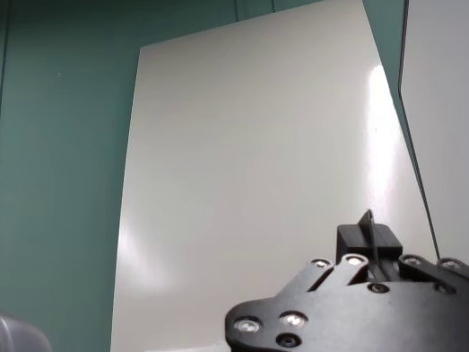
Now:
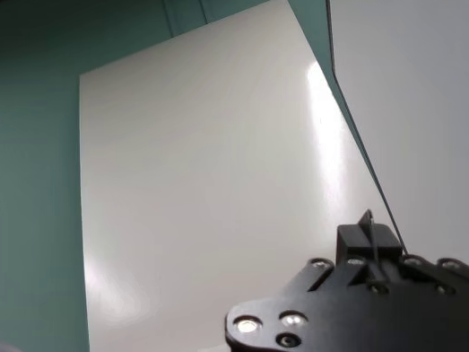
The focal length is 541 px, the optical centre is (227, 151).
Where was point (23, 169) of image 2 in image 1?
[75, 132]
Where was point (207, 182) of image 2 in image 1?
[250, 174]
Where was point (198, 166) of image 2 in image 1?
[244, 156]
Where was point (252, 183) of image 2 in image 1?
[295, 182]
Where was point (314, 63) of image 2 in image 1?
[378, 67]
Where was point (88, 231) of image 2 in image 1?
[127, 203]
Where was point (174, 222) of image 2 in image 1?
[212, 208]
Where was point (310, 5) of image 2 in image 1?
[384, 6]
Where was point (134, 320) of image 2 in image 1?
[159, 298]
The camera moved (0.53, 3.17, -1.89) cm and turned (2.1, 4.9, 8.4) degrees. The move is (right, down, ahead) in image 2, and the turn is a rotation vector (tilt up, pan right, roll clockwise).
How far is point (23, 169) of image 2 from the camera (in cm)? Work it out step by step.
Match in image 1: (75, 132)
Lens distortion: small
With the camera's turn undone = (75, 132) rotated by (-2.1, -4.9, -8.4) degrees = (24, 178)
Parallax in y = 178 - 169 = 9 px, too small to triangulate
Depth ≈ 195.8 cm
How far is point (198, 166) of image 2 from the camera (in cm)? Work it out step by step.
Match in image 1: (244, 156)
Lens distortion: small
With the camera's turn undone = (244, 156) rotated by (-2.1, -4.9, -8.4) degrees = (200, 177)
Parallax in y = 177 - 166 = 11 px
Pixels from centre = 177 - 151 = 26 px
Depth = (focal length · move down - pixels from centre · move ahead) / parallax = (541 · 3.17 - 26 · (-1.89)) / 11 = (1714.97 - (-49.14)) / 11 = 1764.11 / 11 = 160.4 cm
